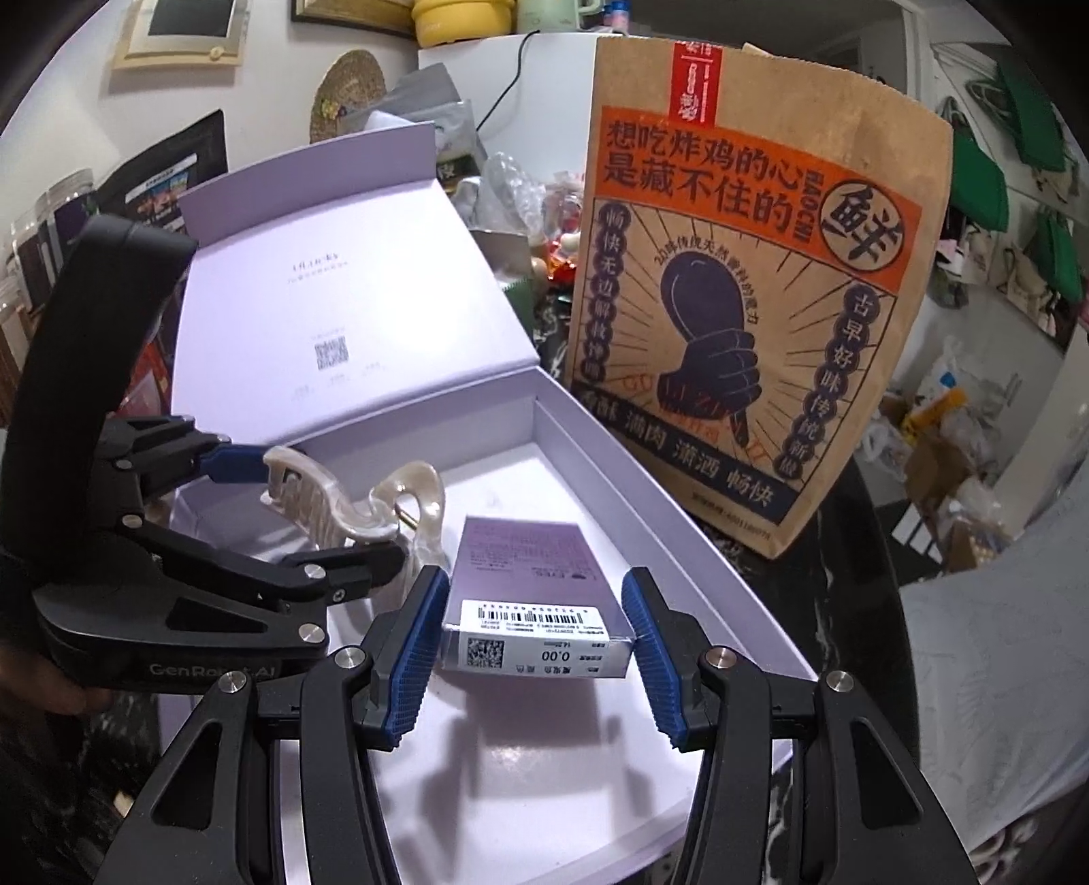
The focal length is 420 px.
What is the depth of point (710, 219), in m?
0.139
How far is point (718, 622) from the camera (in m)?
0.147
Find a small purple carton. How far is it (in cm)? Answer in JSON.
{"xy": [531, 606], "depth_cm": 11.0}
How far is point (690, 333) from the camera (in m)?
0.174
